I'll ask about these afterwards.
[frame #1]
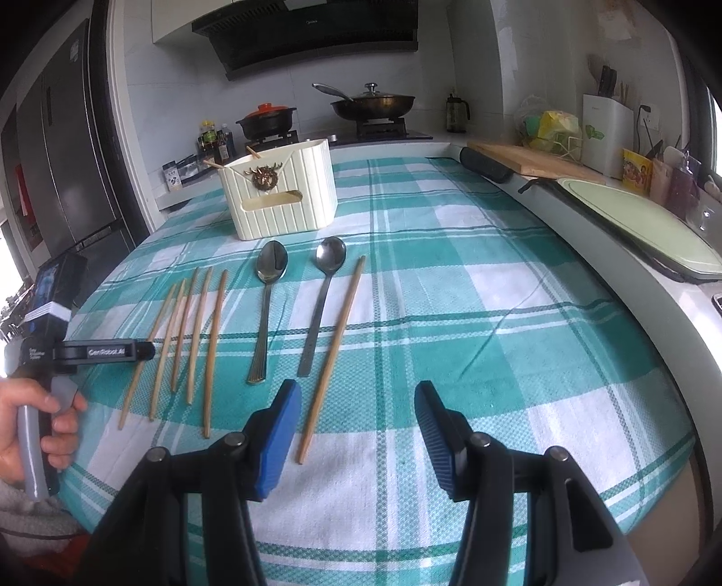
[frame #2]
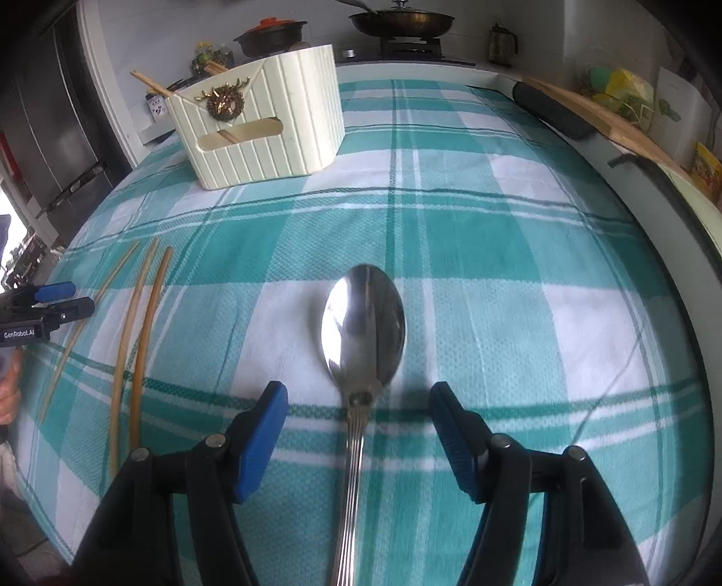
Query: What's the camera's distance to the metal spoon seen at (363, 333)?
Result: roughly 12.8 centimetres
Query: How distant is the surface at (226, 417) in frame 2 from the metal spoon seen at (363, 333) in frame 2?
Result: roughly 8.4 centimetres
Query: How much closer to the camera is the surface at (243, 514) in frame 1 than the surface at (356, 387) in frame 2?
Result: 7.4 centimetres
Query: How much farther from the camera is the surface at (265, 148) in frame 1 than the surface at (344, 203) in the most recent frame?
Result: 70.2 centimetres
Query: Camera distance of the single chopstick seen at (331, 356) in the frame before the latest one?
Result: roughly 21.0 centimetres
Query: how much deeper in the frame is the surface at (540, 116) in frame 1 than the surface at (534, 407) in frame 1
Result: roughly 38.2 centimetres
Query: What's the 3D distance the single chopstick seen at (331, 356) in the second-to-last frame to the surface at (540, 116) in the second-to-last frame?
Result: roughly 90.4 centimetres
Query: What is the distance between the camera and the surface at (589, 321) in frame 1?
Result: roughly 19.5 centimetres
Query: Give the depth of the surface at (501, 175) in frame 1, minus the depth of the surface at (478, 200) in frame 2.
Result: 22.0 centimetres
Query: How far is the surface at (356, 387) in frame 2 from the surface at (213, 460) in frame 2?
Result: roughly 7.2 centimetres
